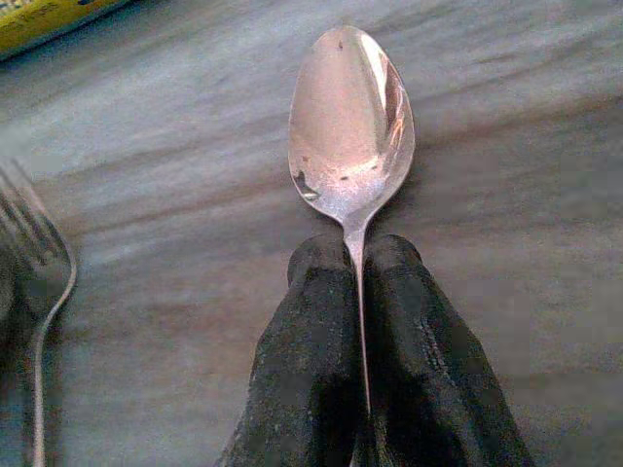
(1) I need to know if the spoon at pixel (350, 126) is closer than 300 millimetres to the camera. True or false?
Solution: true
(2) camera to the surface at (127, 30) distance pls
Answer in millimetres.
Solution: 282
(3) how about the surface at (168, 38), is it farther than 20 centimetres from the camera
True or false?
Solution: true
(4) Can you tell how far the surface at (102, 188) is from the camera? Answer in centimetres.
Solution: 17.4
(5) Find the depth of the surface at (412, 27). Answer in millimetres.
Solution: 155
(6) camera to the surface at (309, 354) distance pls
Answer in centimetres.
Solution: 5.9
